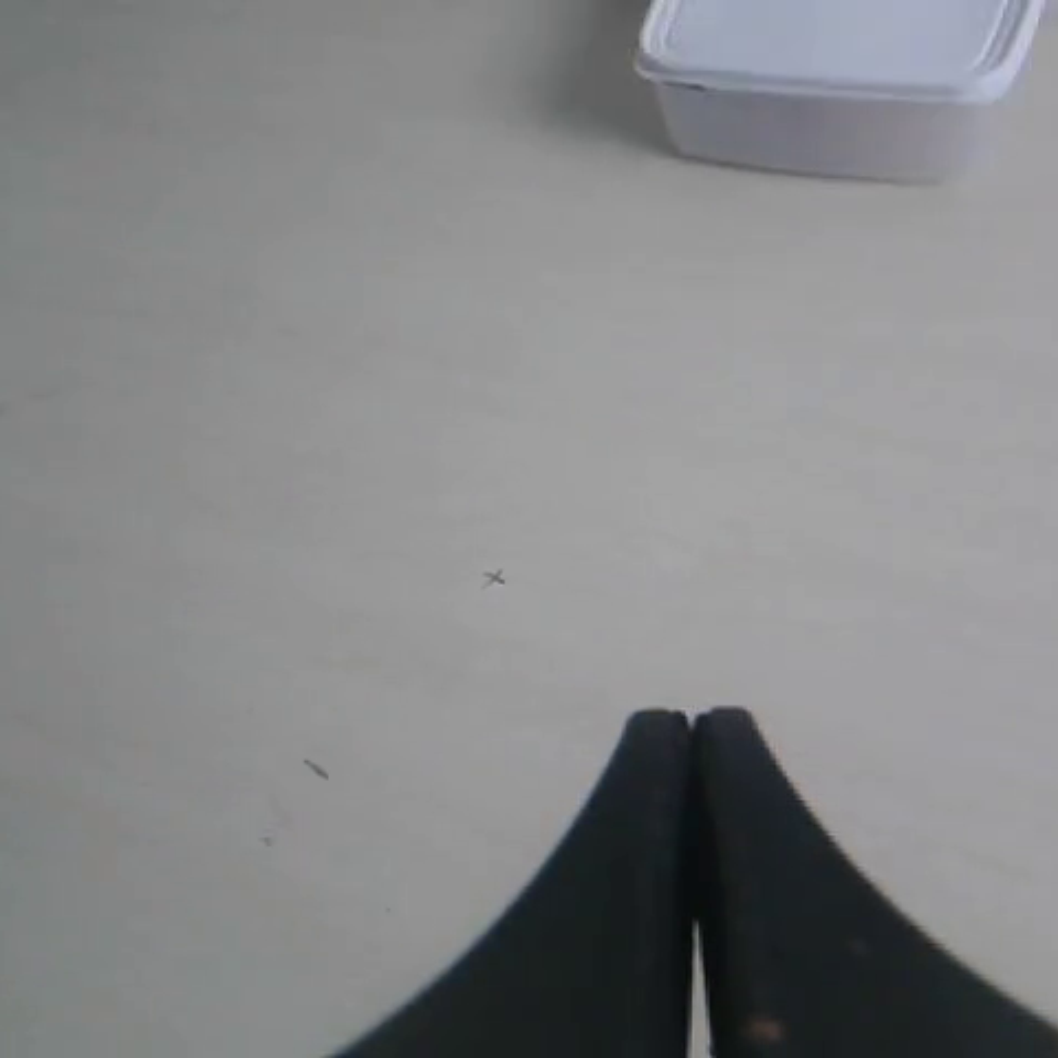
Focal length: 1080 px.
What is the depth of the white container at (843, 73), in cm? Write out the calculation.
Real size ~ 17.2 cm
Opposite edges: (653, 91), (1008, 91)
Size in pixels = 1008 - 653 = 355 px
Depth = focal length * real size / size in pixels = 1080 * 17.2 / 355 = 52.3 cm
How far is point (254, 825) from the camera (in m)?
0.445
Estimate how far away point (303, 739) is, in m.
0.461
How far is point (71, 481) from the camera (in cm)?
56.1
